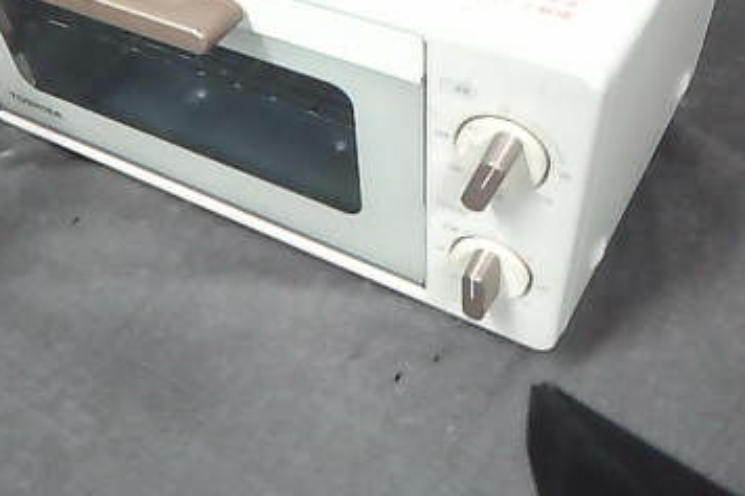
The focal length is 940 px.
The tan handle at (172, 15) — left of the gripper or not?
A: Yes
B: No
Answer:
A
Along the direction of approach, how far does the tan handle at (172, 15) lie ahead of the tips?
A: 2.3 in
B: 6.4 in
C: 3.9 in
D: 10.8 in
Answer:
D
